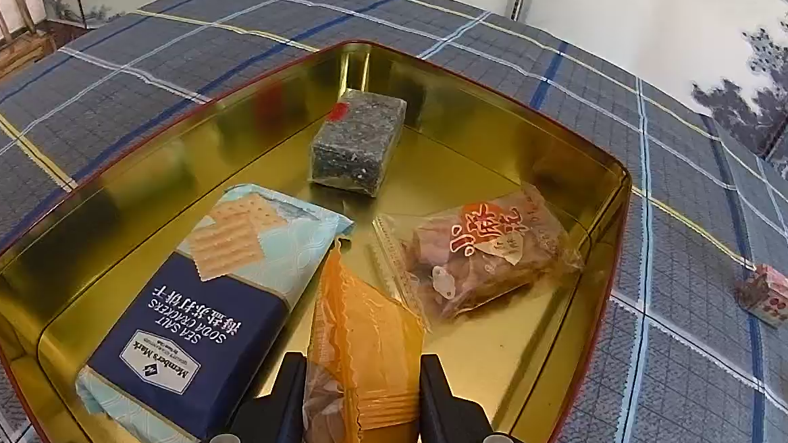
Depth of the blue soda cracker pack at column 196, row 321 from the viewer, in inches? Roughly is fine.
5 inches
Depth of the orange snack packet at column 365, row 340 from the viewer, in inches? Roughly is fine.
4 inches
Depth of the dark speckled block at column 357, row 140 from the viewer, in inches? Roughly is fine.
8 inches
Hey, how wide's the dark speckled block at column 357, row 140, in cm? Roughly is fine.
4 centimeters
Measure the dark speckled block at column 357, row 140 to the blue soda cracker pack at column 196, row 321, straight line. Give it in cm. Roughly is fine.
11 centimeters
